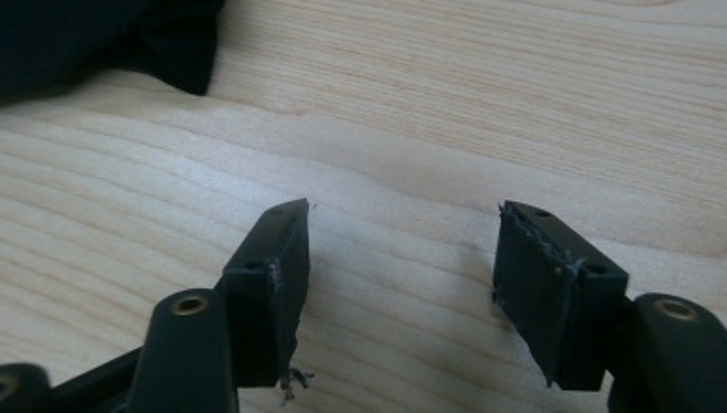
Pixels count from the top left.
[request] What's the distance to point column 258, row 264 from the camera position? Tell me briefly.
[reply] Point column 258, row 264 lies at roughly 67 mm from the camera.
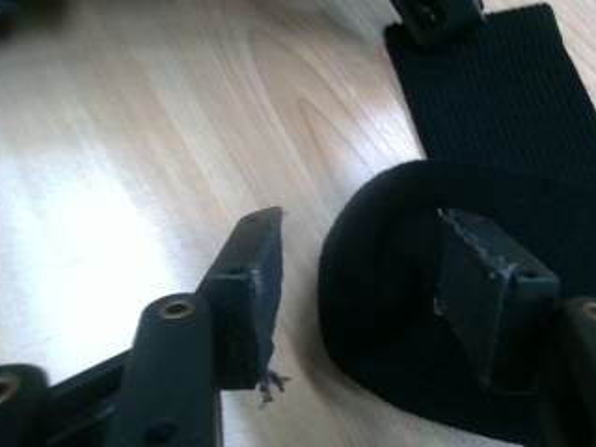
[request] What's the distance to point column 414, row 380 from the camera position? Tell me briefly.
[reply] Point column 414, row 380 lies at roughly 118 mm from the camera.
